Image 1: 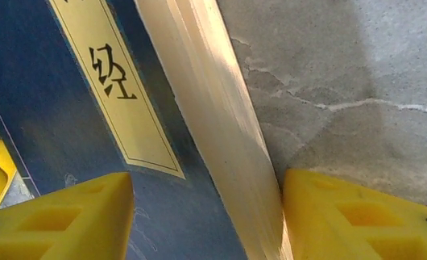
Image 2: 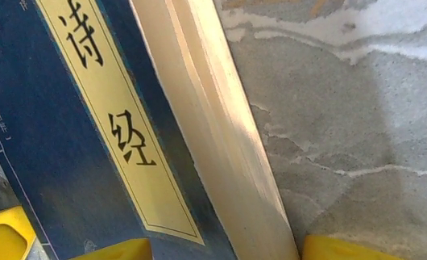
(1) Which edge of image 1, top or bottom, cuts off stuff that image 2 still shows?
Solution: Top
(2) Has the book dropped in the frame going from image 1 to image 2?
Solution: Yes
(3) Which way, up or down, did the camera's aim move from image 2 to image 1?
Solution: Down
